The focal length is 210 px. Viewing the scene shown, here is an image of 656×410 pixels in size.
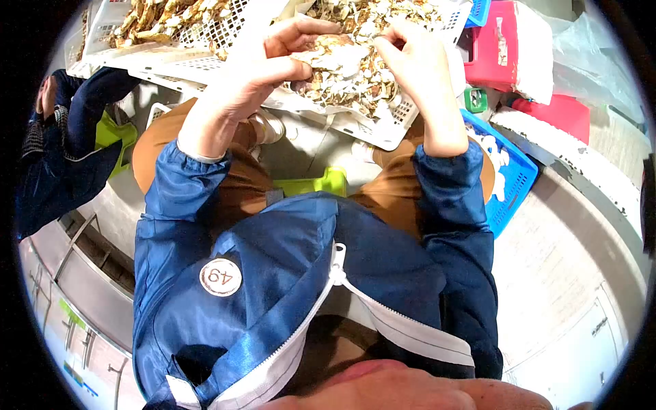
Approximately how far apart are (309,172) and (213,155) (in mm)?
619

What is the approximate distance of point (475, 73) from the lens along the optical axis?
56.4cm

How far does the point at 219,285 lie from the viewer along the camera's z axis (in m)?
0.12

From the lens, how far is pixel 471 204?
0.24 meters

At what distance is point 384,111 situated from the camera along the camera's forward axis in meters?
0.47

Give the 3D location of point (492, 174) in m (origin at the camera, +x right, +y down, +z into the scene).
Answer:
(0.292, -0.060, 0.321)

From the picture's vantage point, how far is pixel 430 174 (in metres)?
0.25

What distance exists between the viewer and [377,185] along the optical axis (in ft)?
1.43

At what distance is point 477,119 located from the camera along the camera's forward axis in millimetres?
470

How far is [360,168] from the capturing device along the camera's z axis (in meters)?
0.82

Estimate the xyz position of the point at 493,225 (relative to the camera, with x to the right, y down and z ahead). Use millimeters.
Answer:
(736, 92, 807)

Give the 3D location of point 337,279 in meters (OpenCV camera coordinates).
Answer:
(-0.001, 0.045, 0.125)

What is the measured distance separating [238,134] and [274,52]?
31.4cm

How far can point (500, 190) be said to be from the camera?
693 millimetres

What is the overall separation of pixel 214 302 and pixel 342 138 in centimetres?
72.0
